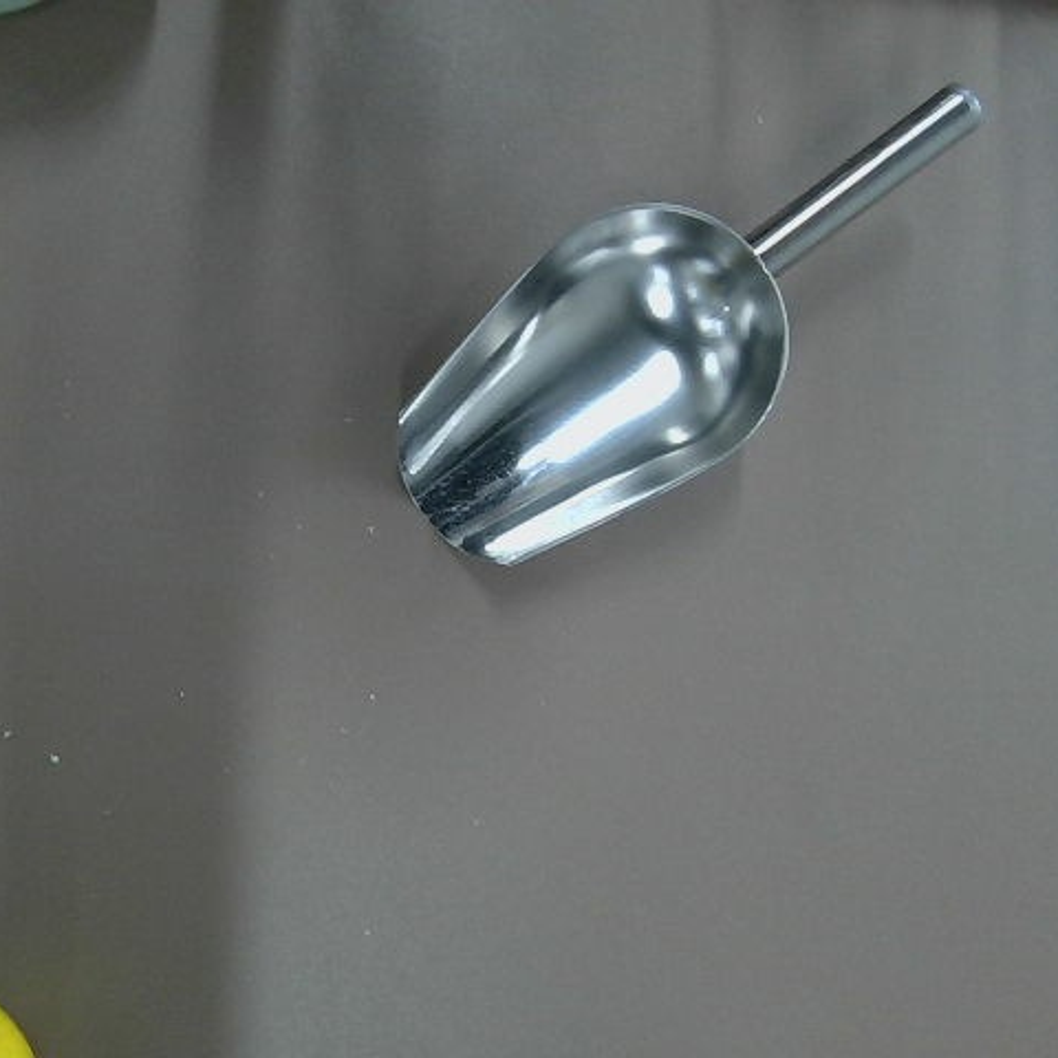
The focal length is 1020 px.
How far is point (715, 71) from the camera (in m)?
0.409
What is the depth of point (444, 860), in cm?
38.3
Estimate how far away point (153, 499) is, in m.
0.383
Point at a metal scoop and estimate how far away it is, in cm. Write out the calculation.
Location: (622, 369)
Endpoints: (607, 214), (777, 384)
Apparent size = √((777 - 607)² + (384 - 214)²) = 240 px
True size ≈ 8.5 cm
Distance from the camera = focal length × true size / apparent size = 1020 × 8.5 / 240 = 36.1 cm
